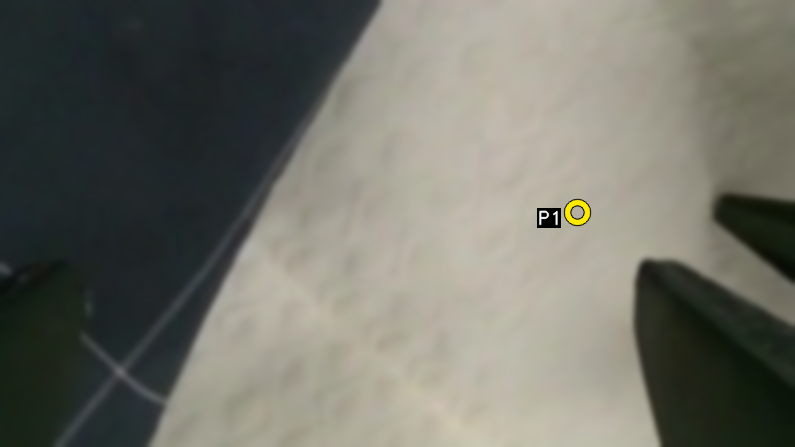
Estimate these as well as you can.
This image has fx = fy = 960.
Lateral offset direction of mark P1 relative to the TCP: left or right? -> The answer is right.
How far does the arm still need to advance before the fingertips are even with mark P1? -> 6.9 cm forward.
